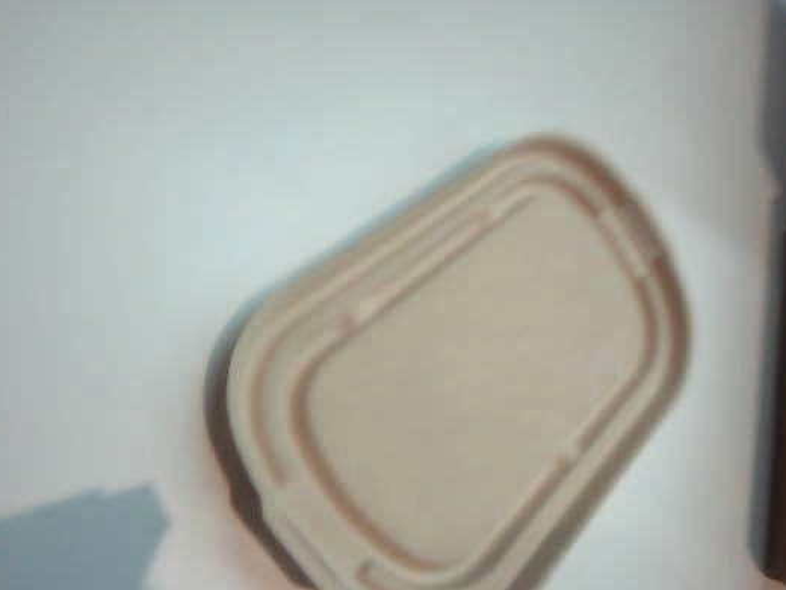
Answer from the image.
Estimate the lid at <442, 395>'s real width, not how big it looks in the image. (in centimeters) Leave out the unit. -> 12.4
